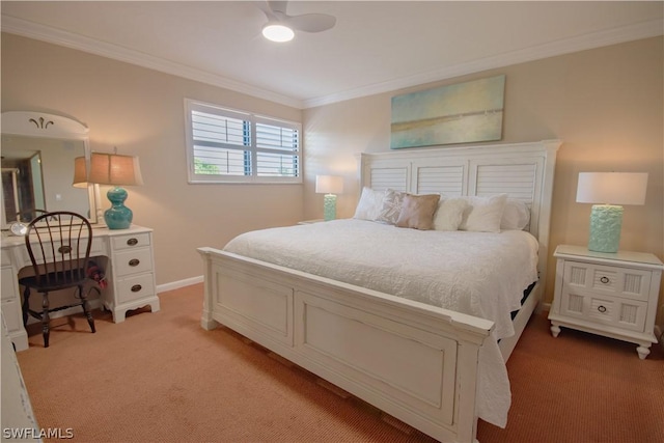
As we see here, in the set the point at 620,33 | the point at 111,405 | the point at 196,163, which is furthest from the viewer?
the point at 196,163

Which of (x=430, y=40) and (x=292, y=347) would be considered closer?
(x=292, y=347)

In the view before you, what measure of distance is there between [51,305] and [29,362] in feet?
2.86

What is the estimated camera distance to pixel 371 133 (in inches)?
160

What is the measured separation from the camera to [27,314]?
8.30ft

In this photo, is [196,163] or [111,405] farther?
[196,163]

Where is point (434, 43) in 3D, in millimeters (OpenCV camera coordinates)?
(905, -1581, 2797)

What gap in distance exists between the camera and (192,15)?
2352 mm

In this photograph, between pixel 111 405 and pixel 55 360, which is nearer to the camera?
pixel 111 405

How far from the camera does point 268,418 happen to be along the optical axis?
1.64 metres

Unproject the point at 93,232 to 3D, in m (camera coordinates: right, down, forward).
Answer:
(-2.01, 0.10, 2.66)

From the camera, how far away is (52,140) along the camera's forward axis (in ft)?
8.78

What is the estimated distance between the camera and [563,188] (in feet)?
9.37

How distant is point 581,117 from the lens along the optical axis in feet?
8.99

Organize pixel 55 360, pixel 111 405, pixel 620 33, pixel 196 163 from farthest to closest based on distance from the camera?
pixel 196 163
pixel 620 33
pixel 55 360
pixel 111 405

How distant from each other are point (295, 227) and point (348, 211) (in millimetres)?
1571

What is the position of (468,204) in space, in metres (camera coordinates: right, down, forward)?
(1.24, -0.15, 2.88)

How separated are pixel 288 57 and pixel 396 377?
116 inches

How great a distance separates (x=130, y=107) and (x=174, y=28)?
0.99 metres

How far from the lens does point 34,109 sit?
2.59 m

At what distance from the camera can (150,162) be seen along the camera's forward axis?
3.27m

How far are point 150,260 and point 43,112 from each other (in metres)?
1.49

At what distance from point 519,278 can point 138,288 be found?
305 cm
